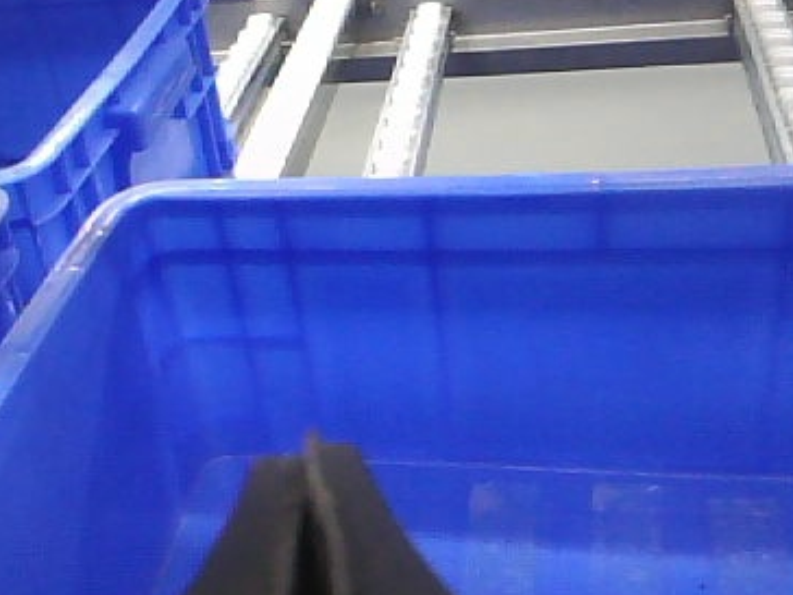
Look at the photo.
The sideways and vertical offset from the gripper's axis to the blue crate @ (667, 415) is 17 centimetres right and 17 centimetres down.
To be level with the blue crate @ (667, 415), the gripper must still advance 33 centimetres.
